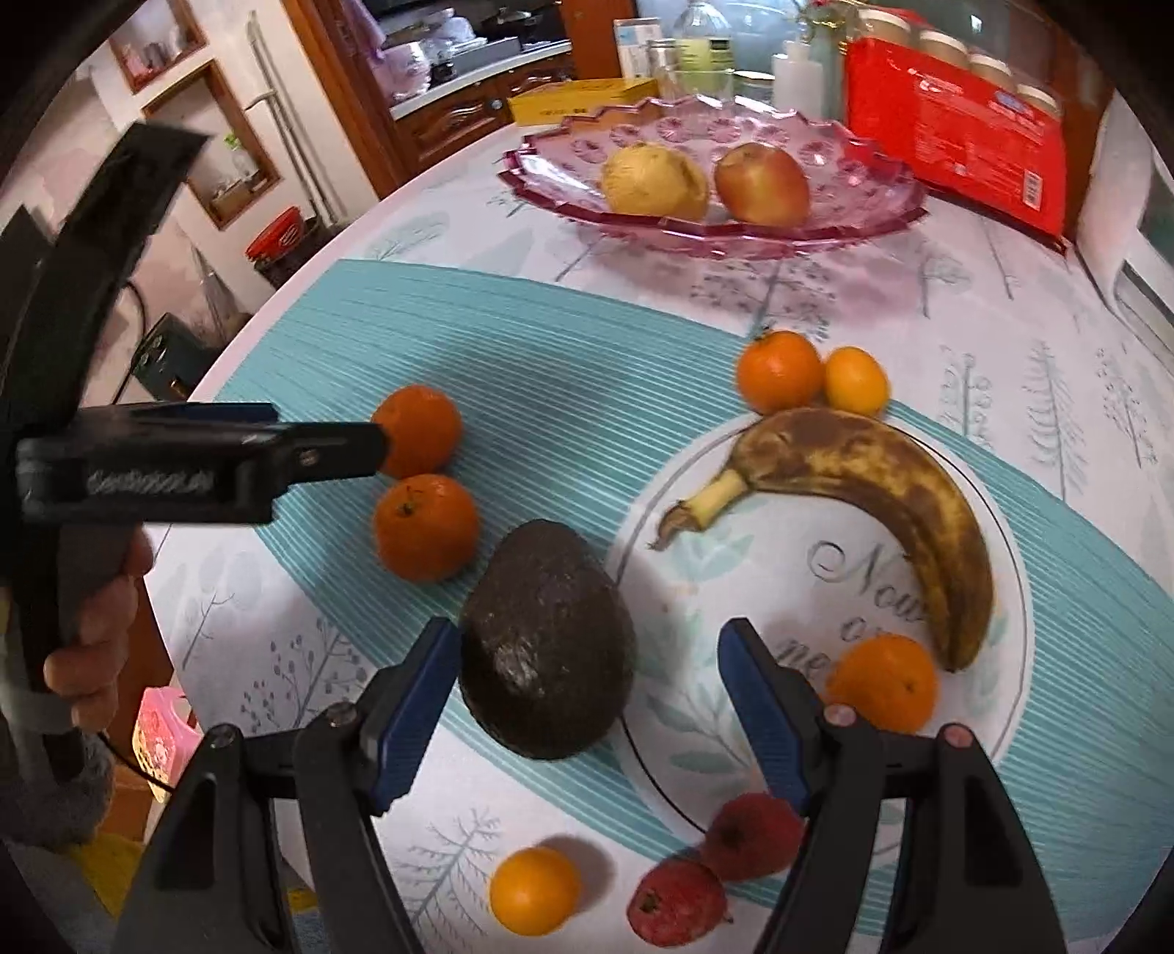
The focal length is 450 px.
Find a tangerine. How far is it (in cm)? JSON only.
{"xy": [425, 521], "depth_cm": 15.8}
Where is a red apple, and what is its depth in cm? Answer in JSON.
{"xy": [760, 183], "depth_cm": 21.2}
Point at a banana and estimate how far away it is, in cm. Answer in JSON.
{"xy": [817, 452], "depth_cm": 15.2}
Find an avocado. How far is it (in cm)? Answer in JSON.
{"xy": [548, 650], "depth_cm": 10.2}
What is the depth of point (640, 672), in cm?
15.6
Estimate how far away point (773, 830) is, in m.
0.101
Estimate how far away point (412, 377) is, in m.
0.245
